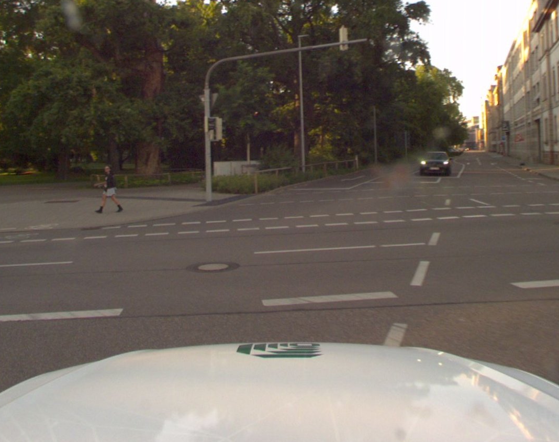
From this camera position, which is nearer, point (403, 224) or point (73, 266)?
point (73, 266)

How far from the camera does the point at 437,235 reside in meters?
10.0

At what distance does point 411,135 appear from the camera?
66.9m

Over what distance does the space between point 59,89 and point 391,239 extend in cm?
2167

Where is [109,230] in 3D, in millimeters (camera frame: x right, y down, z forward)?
(-4360, 208, 13065)

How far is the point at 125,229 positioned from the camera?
43.5ft

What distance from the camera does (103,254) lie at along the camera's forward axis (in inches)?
365

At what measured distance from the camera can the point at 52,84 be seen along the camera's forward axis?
25120 millimetres

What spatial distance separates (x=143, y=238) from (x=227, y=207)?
602 cm

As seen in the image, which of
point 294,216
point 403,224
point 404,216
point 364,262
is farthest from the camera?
point 294,216

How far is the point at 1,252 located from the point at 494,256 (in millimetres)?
8986

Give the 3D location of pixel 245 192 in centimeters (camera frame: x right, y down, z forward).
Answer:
(-148, -124, 2171)

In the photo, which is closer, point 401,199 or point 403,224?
point 403,224

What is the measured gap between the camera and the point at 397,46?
3500 centimetres

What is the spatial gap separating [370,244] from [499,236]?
2.46m

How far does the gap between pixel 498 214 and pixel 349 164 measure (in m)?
28.9

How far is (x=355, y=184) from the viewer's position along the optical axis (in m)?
26.0

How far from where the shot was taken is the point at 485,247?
27.8 ft

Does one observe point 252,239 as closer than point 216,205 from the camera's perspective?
Yes

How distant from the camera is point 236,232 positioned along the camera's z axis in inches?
456

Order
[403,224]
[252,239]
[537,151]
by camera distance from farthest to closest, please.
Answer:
[537,151] → [403,224] → [252,239]

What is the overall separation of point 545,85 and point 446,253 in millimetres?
43497

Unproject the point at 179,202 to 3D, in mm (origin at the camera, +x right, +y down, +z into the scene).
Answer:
(-3794, -715, 19146)
